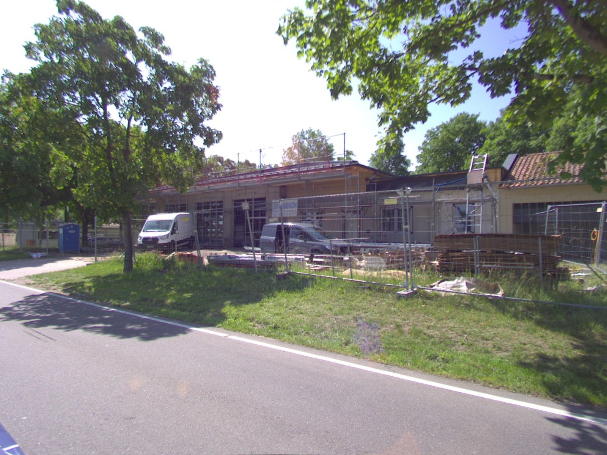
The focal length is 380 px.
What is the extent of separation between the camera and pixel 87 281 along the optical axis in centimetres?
1211

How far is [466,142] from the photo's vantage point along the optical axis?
4644 centimetres

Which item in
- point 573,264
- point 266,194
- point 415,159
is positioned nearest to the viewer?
point 573,264

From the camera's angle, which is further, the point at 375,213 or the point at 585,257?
the point at 375,213

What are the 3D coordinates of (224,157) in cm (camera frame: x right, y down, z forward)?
(-532, -461, 2524)

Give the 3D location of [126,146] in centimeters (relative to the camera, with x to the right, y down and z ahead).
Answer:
(-697, -309, 1450)

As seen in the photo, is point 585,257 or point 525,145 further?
point 525,145

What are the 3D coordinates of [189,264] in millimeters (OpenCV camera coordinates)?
(-3621, 1143, 11807)

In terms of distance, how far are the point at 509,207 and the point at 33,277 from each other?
20158 mm

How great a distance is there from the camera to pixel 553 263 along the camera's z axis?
23.2 feet

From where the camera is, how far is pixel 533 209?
1793cm

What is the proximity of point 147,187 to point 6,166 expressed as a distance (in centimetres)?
1440

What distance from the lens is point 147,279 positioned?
11346mm

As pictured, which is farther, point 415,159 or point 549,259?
point 415,159

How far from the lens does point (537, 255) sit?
23.4 feet

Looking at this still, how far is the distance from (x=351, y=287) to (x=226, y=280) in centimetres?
362

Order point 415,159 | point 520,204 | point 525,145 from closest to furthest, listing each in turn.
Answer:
point 520,204, point 525,145, point 415,159

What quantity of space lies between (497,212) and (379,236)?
6028 mm

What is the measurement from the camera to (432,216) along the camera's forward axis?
20.3m

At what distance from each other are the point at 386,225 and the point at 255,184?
8.31m

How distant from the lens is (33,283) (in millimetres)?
12275

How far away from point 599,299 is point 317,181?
16.7m

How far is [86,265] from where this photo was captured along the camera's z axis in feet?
54.8
